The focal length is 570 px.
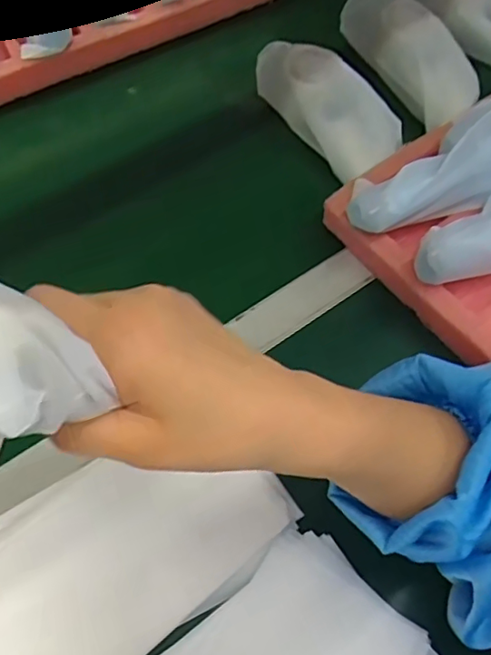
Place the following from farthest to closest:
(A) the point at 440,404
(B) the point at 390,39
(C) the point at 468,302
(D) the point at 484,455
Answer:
(B) the point at 390,39 > (C) the point at 468,302 > (A) the point at 440,404 > (D) the point at 484,455

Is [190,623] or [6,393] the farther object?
[190,623]

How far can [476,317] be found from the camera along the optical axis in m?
0.456

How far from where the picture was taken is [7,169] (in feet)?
2.205

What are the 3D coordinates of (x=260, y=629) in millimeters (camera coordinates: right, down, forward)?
(9, 197, 362)

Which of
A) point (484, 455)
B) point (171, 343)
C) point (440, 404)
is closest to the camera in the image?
point (171, 343)

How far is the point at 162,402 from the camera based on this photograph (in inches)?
8.44

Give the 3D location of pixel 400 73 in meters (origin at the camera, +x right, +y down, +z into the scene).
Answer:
(0.166, -0.271, 0.628)

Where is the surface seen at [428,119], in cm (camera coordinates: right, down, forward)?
(19.2, -21.7, 61.1)

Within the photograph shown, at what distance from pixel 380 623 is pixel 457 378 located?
0.170 m

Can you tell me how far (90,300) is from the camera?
0.218m

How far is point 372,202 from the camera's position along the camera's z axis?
1.526ft

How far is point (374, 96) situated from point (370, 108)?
13 millimetres

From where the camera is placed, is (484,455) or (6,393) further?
(484,455)

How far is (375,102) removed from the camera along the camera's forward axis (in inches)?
22.59

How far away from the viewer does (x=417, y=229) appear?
0.520m

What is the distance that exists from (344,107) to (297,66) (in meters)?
0.065

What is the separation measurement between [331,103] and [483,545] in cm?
43.3

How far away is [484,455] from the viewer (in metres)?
0.285

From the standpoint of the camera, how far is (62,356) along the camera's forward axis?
181 millimetres

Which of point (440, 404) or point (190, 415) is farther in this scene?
point (440, 404)

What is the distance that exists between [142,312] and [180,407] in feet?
0.128

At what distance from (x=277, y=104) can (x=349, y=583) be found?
0.472 metres
